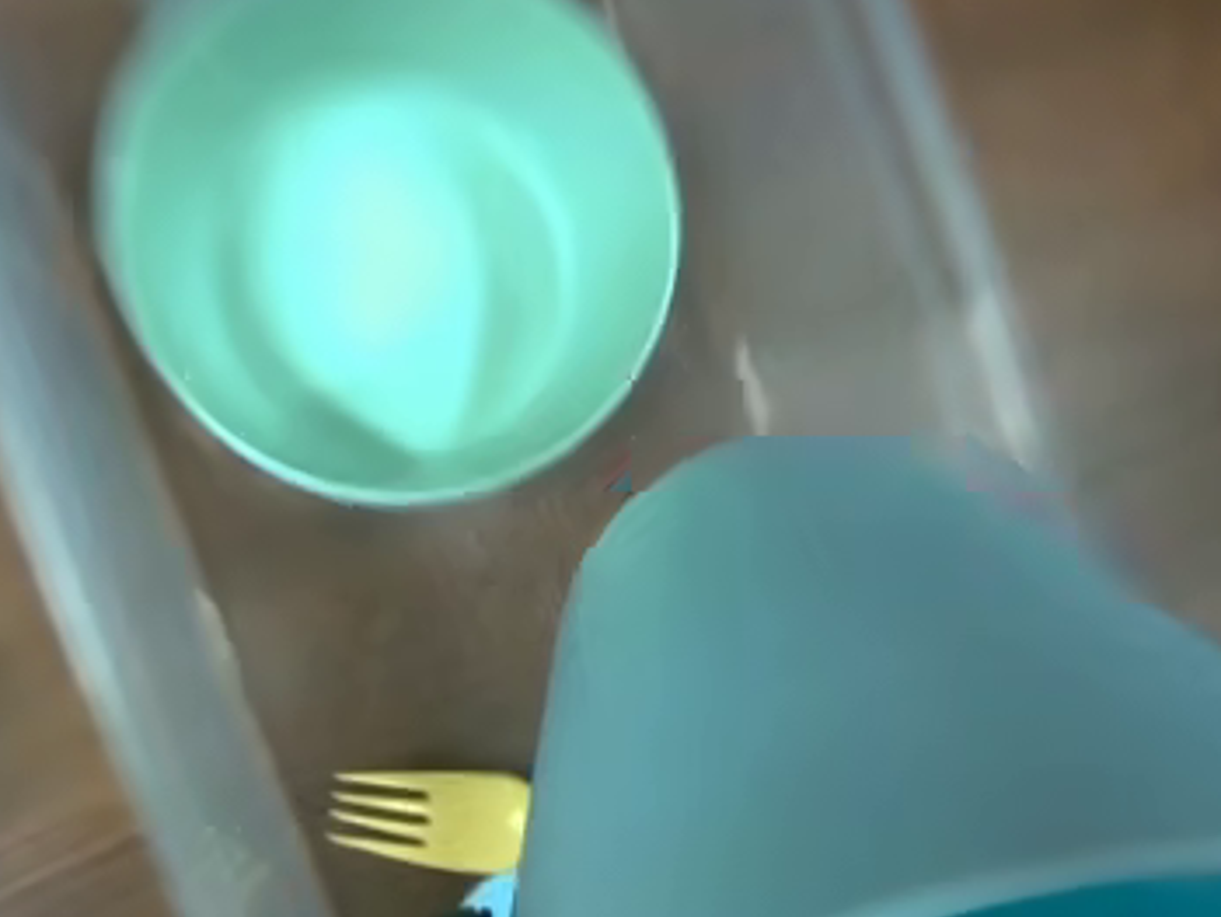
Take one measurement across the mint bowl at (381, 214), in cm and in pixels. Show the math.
Physical size ≈ 12.2 cm
Edge pixels: (95, 221), (678, 221)
Size in pixels = 678 - 95 = 583 px
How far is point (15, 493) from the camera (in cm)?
28.7
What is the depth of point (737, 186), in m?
0.32
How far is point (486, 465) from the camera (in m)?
0.26
